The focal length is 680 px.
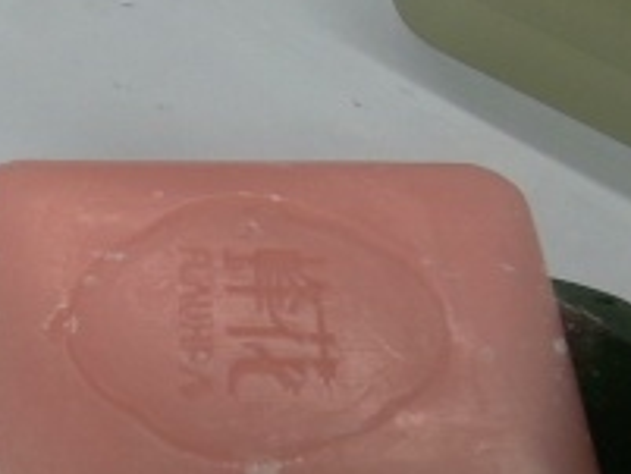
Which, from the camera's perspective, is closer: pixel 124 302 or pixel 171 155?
pixel 124 302

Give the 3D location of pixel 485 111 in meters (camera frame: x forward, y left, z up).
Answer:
(0.140, -0.031, 0.023)

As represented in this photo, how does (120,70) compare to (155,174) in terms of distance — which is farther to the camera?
(120,70)

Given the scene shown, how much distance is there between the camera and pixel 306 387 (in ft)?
0.235

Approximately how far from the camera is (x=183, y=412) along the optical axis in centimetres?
6.8

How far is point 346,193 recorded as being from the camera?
0.086 metres

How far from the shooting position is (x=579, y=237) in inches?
5.04

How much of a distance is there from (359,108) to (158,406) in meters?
0.084

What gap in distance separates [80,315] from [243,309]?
1.8 centimetres

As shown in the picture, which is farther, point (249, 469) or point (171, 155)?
point (171, 155)

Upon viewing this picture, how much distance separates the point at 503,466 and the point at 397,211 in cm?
3.1

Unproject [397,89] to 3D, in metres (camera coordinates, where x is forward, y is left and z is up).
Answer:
(0.140, -0.015, 0.028)

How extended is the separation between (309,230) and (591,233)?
6.6 cm

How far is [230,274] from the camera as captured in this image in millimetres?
77

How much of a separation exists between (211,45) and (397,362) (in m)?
0.088

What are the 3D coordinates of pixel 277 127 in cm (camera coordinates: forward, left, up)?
(13.1, 0.8, 2.1)

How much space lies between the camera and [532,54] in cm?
13.8

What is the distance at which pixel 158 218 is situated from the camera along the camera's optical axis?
0.261ft

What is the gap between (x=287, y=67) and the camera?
0.139m

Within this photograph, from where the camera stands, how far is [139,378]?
0.069 metres
